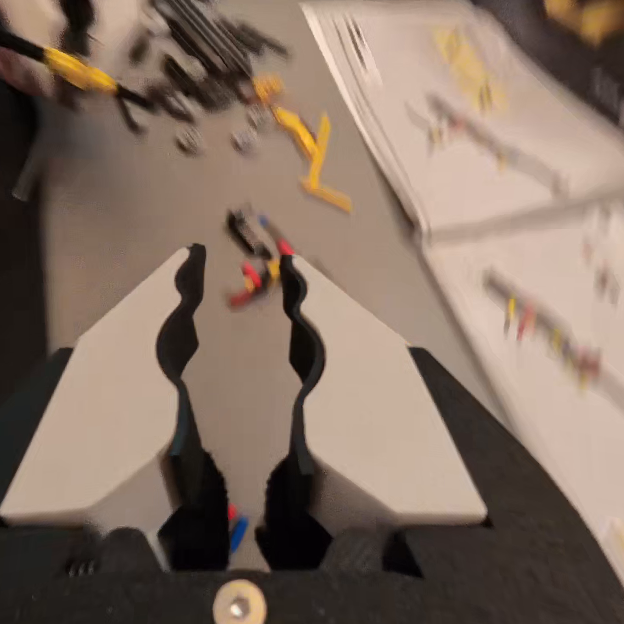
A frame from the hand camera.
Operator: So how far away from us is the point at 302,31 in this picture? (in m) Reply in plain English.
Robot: Approximately 0.398 m.
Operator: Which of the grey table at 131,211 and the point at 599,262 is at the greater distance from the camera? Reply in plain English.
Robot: The point at 599,262 sits farther back.
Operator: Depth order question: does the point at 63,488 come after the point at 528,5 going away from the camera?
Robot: No.
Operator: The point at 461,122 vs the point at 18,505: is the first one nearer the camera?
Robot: No.
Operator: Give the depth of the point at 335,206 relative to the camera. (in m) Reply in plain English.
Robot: The camera is 0.323 m from the point at 335,206.
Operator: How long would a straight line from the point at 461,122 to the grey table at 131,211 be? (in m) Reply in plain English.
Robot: Best guess: 0.284 m.
